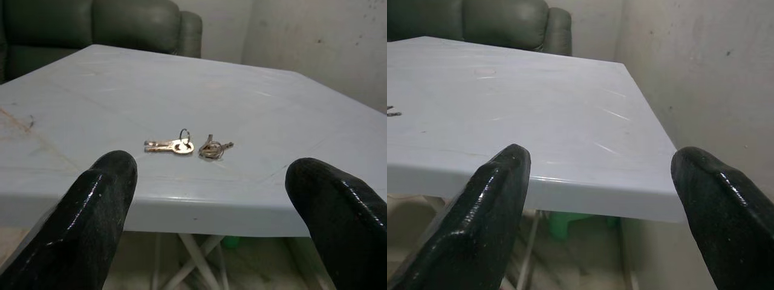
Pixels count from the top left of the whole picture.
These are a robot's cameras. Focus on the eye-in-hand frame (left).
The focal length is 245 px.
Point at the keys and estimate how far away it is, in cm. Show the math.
Location: (187, 145)
Edge pixels: (153, 152), (190, 140)
Span in the image = √((190 − 153)² + (152 − 140)²) = 39 px
True span ≈ 4.9 cm
Distance from the camera = focal length × true span / span in the image = 245 × 4.9 / 39 = 30.8 cm
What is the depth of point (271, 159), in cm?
30.1
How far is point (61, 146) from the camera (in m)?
0.269
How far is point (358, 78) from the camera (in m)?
0.811
